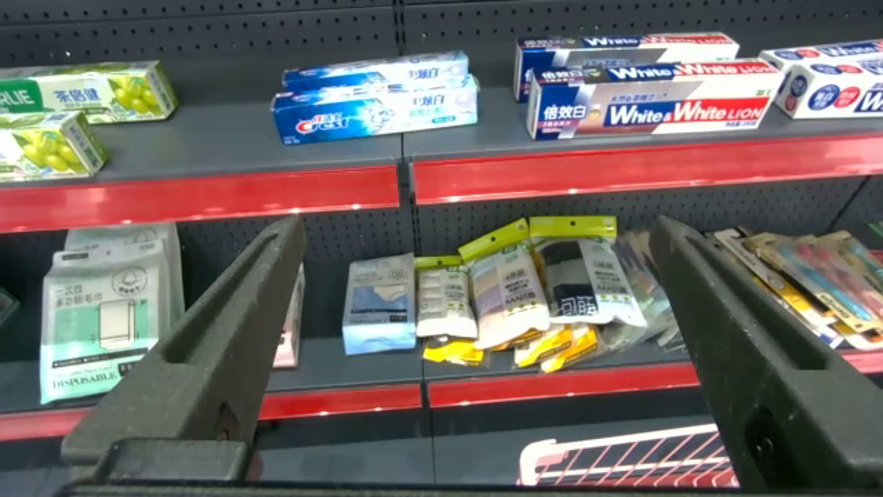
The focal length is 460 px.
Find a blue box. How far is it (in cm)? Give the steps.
Location: (338, 112)
Edge pixels: (275, 120), (476, 96)
Apparent size = sqrt((476 - 275)^2 + (120 - 96)^2) = 202 px
Real size ≈ 19.4 cm
Distance from the camera = focal length * real size / apparent size = 460 * 19.4 / 202 = 44.2 cm
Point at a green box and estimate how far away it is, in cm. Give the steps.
Location: (53, 149)
Edge pixels: (50, 113), (54, 178)
Apparent size = sqrt((54 - 50)^2 + (178 - 113)^2) = 65 px
Real size ≈ 5.6 cm
Distance from the camera = focal length * real size / apparent size = 460 * 5.6 / 65 = 39.6 cm
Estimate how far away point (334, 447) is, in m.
1.02
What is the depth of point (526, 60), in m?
0.48
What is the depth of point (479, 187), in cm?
43.3
